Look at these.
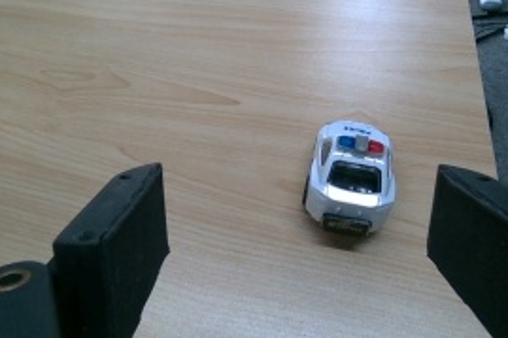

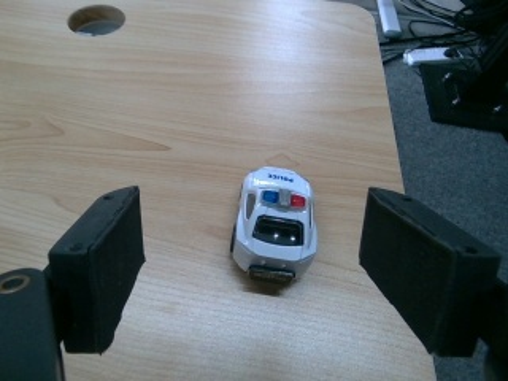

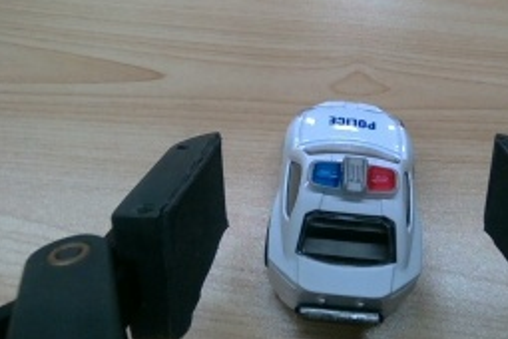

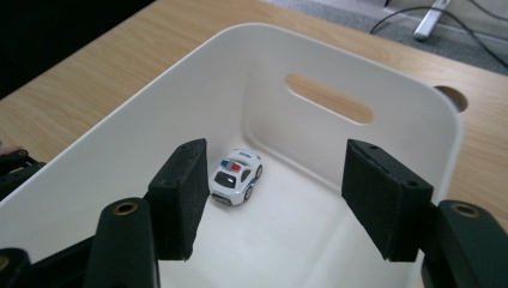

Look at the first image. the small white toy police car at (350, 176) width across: 3.9 cm
